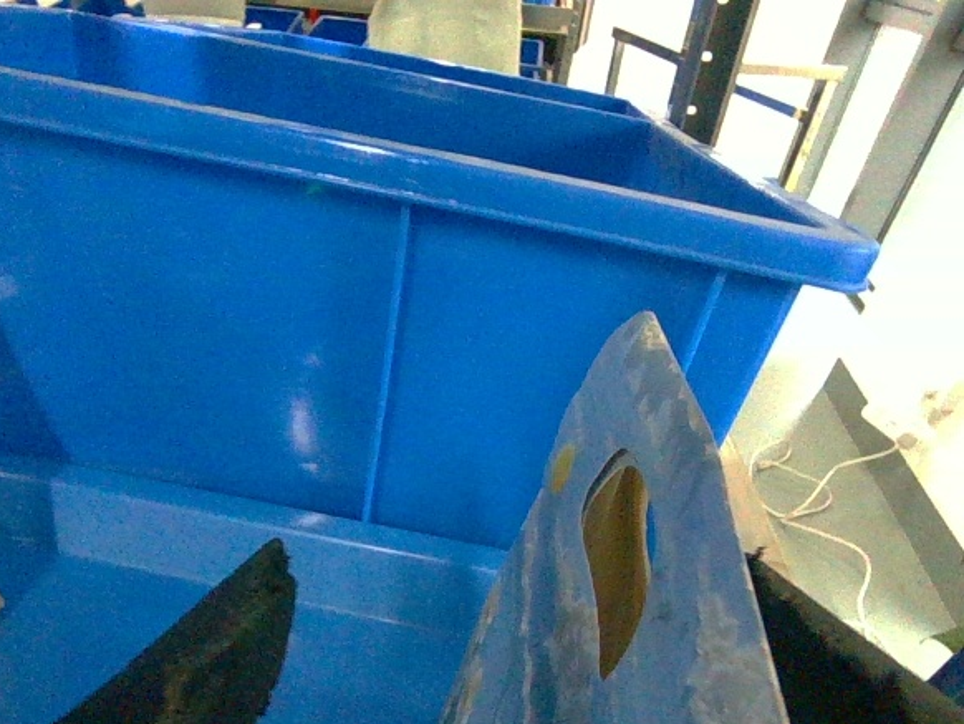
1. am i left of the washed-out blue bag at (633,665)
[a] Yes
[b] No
a
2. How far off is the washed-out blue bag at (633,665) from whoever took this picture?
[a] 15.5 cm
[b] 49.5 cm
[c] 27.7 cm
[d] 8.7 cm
d
